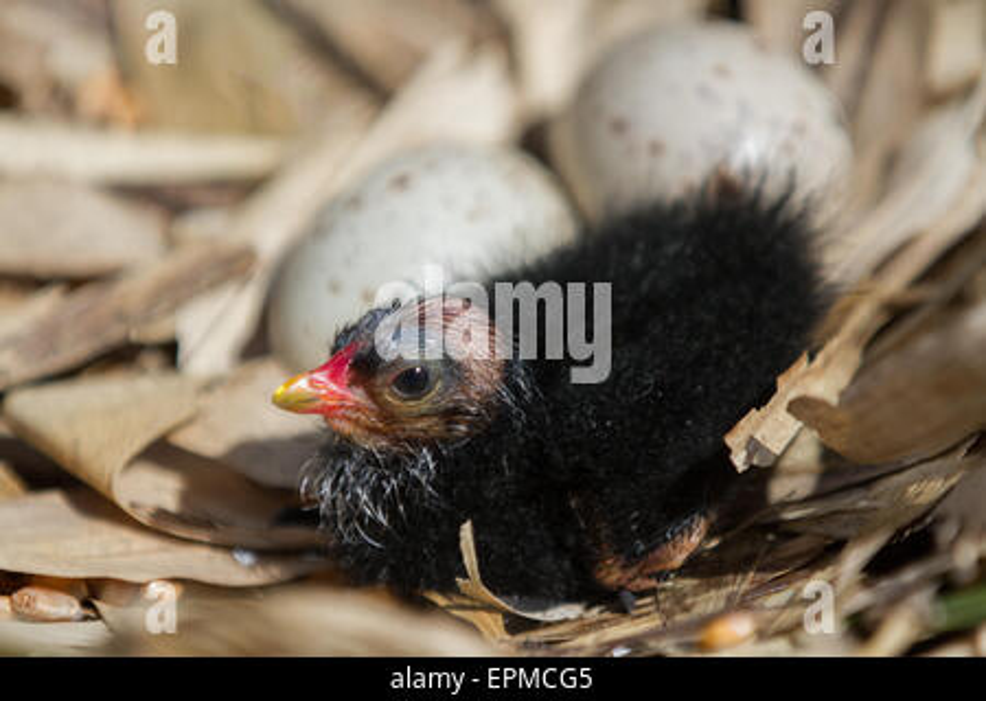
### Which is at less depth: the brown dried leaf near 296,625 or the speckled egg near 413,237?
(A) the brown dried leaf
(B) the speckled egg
(A) the brown dried leaf

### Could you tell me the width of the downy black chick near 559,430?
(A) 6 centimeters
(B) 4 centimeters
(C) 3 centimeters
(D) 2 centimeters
(B) 4 centimeters

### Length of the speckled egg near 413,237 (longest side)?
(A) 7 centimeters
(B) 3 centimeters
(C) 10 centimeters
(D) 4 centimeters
(D) 4 centimeters

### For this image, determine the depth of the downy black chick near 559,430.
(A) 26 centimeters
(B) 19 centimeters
(B) 19 centimeters

